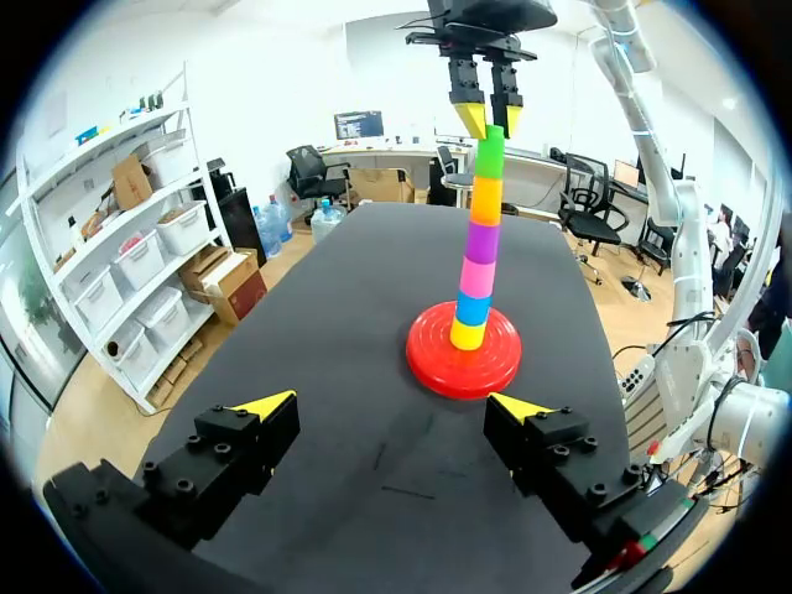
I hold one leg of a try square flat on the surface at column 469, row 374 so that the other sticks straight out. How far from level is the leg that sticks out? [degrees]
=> 90 degrees
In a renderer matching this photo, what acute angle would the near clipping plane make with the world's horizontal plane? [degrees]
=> 53 degrees
